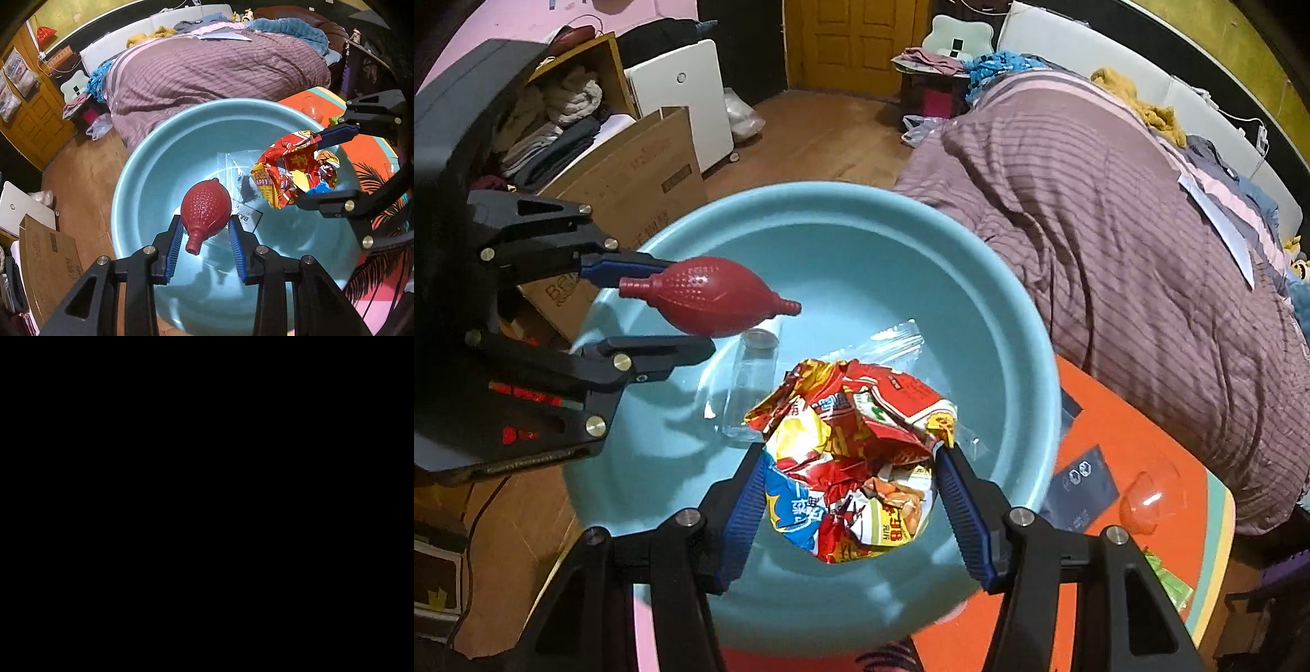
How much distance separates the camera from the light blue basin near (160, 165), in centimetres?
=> roughly 20.2 centimeters
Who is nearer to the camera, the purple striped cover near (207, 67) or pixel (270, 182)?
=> pixel (270, 182)
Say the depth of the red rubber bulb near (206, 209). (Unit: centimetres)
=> roughly 10.0 centimeters
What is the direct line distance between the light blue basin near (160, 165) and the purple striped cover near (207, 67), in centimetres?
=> roughly 41.7 centimeters
